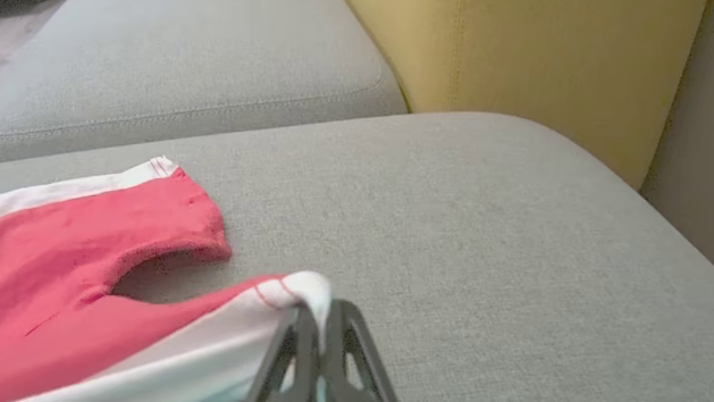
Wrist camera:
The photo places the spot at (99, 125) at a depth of 65.5 cm.
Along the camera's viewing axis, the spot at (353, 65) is 75.6 cm out.
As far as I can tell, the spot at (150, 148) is 48.9 cm from the camera.
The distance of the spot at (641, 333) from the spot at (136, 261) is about 28.7 cm.
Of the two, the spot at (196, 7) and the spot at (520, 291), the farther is the spot at (196, 7).
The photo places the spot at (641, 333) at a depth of 30.9 cm.
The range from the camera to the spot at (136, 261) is 31.8 cm.
